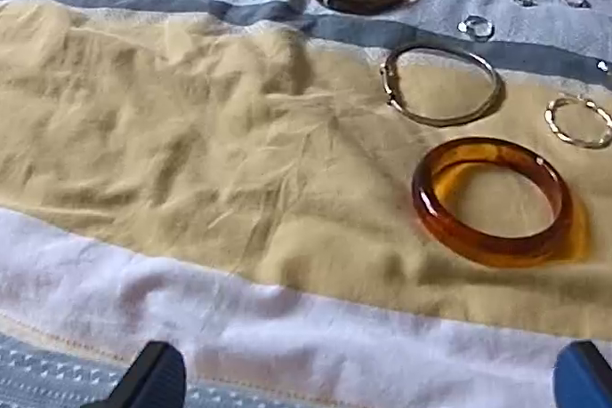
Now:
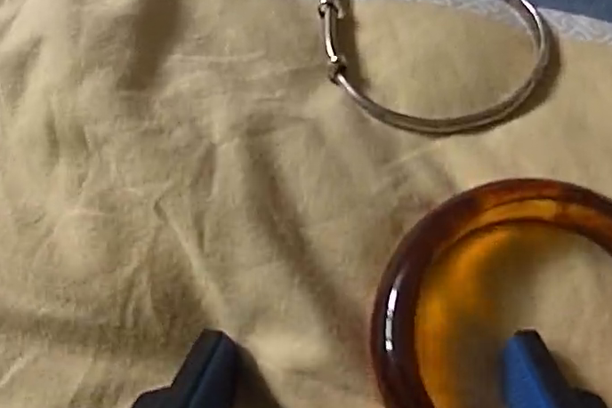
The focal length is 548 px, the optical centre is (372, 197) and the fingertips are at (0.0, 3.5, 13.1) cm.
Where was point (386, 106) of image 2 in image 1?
[415, 113]
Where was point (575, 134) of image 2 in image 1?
[510, 125]
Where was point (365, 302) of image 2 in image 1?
[406, 182]
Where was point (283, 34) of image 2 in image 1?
[362, 81]
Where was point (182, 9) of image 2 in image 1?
[310, 67]
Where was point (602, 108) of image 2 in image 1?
[526, 113]
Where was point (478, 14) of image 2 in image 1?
[462, 72]
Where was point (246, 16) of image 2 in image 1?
[343, 72]
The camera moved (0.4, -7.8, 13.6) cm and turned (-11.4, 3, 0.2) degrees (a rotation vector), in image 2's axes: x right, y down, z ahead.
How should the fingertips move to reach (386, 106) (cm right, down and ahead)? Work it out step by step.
In image 1: (415, 113)
Lens distortion: small
Corrected for the turn = (415, 113) rotated by (11.4, -3, -0.2) degrees = (387, -3)
Disparity in y = -3 - 106 = -109 px
Pixels from centre = -3 - 197 = -200 px
Depth = (focal length * move down - pixels from centre * move ahead) / disparity = (548 * (-7.8) - (-200) * 13.6) / (-109) = (-4274.4 - (-2720)) / (-109) = -1554.4 / (-109) = 14.3 cm
Right of the camera = (x - centre x) * depth / focal length = (386 - 372) * 14.3 / 548 = 0.4 cm
Down from the camera = (y - centre y) * depth / focal length = (106 - 197) * 14.3 / 548 = -2.4 cm
Offset = (right, down, depth) - fingertips = (0.4, -2.4, 14.3) - (0.0, 3.5, 13.1) = (0.4, -5.9, 1.2) cm
Would closing now pinch that exact spot? no
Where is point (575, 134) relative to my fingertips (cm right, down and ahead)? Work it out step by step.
In image 1: (510, 125)
Lens distortion: small
Corrected for the turn = (510, 125) rotated by (11.4, -3, -0.2) degrees = (485, 11)
Disparity in y = 11 - 134 = -123 px
Pixels from centre = 11 - 197 = -186 px
Depth = (focal length * move down - pixels from centre * move ahead) / disparity = (548 * (-7.8) - (-186) * 13.6) / (-123) = (-4274.4 - (-2529.6)) / (-123) = -1744.8 / (-123) = 14.2 cm
Right of the camera: about 5.5 cm
Down from the camera: about -1.7 cm
Offset = (right, down, depth) - fingertips = (5.5, -1.7, 14.2) - (0.0, 3.5, 13.1) = (5.5, -5.2, 1.1) cm
Would closing now pinch that exact spot? no
